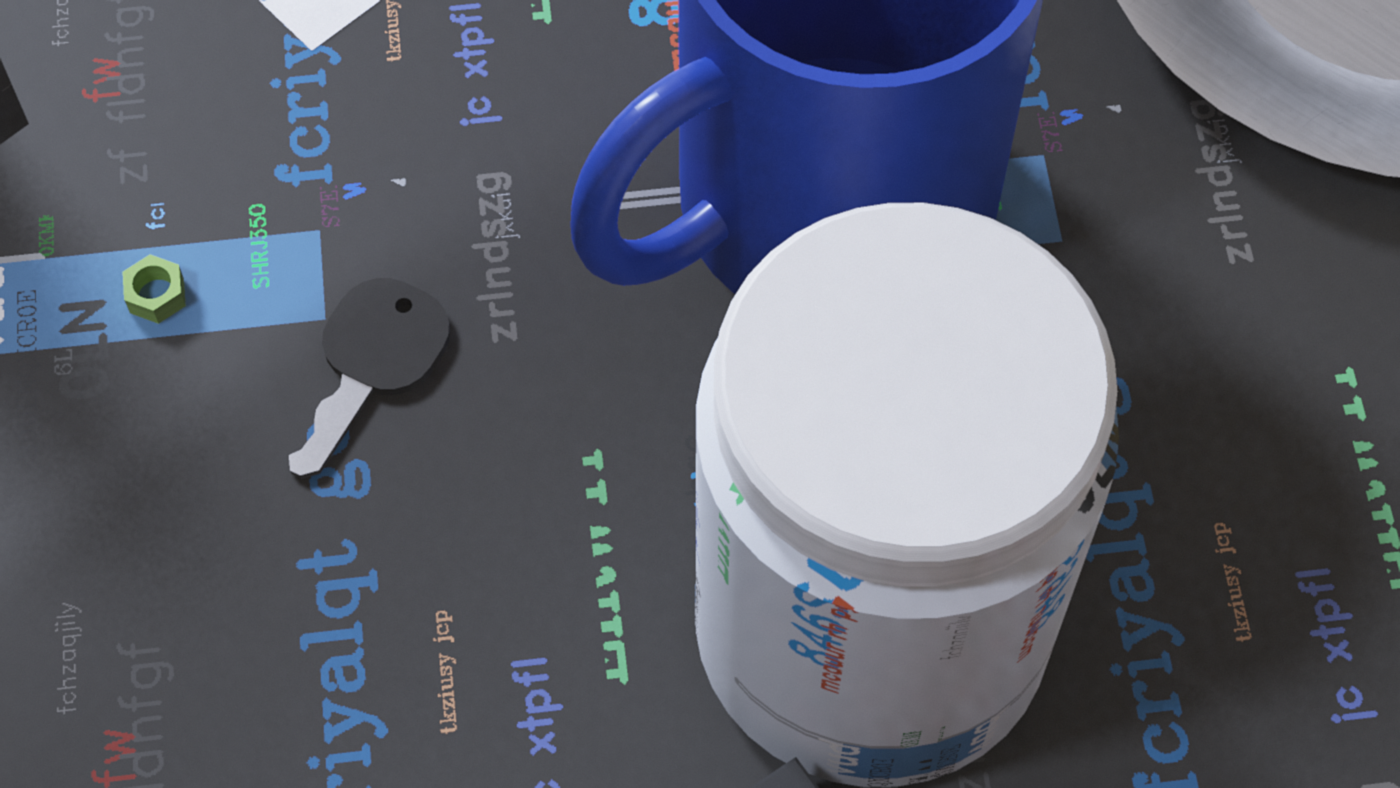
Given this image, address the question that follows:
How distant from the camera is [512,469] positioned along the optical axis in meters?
0.555

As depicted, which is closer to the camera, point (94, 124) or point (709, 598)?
point (709, 598)

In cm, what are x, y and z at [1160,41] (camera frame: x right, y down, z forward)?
(10.9, -8.3, 58.9)

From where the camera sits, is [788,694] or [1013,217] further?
[1013,217]

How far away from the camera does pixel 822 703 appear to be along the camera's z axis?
478 millimetres

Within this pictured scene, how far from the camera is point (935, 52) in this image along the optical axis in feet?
1.914

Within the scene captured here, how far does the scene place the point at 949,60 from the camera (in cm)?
48.5

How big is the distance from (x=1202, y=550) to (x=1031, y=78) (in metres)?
0.127

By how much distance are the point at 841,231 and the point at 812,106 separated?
0.056 metres

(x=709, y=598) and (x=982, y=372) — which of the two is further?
(x=709, y=598)

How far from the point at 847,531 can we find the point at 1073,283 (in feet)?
0.207

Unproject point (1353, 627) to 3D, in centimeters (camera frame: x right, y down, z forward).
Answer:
(14.1, 5.0, 53.9)

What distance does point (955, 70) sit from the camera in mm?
484

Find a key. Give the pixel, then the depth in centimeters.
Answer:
[372, 358], 56.4 centimeters

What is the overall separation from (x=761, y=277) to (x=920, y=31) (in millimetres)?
161

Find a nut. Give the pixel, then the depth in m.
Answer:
[149, 274], 0.574 m

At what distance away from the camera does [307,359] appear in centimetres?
56.7

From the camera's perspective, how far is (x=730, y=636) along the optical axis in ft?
1.588

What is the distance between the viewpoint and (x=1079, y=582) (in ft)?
1.783
